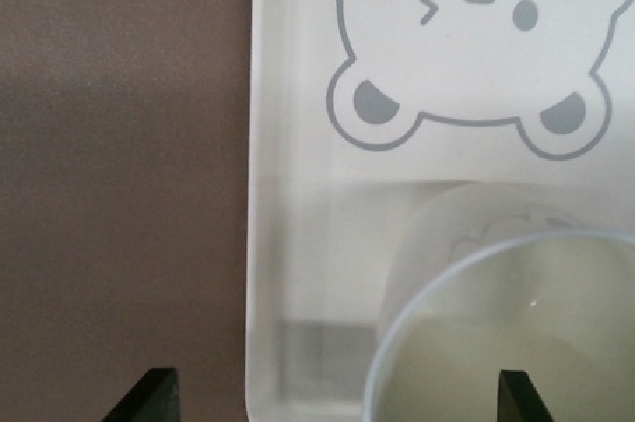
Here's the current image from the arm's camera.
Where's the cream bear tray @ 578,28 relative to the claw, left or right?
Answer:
right
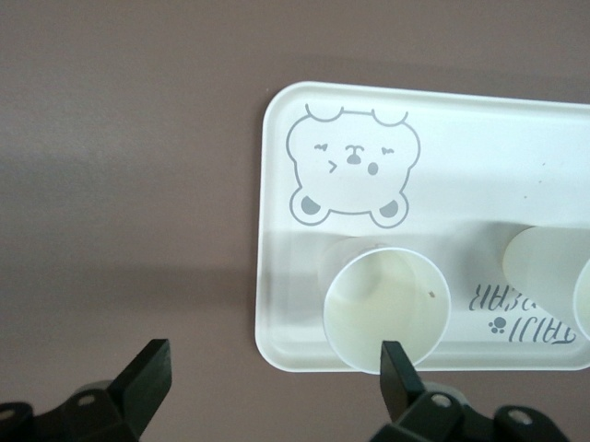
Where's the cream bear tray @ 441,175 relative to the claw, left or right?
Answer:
right
